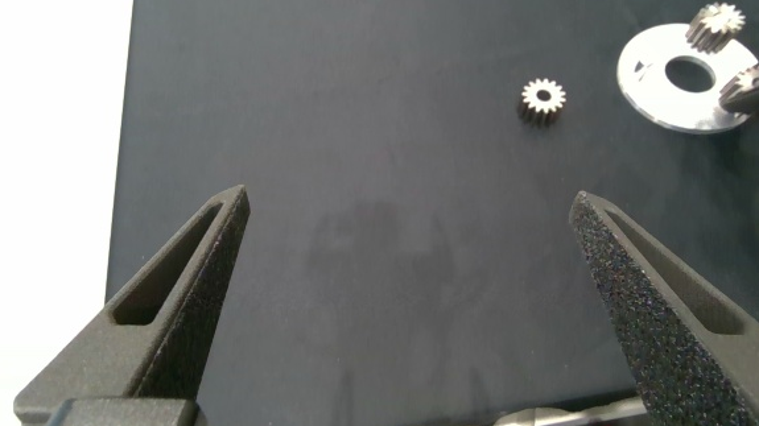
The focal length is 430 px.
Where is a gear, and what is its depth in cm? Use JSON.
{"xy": [543, 95], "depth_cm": 43.5}
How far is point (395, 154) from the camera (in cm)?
44.2
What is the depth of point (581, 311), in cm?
36.7
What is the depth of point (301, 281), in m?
0.396
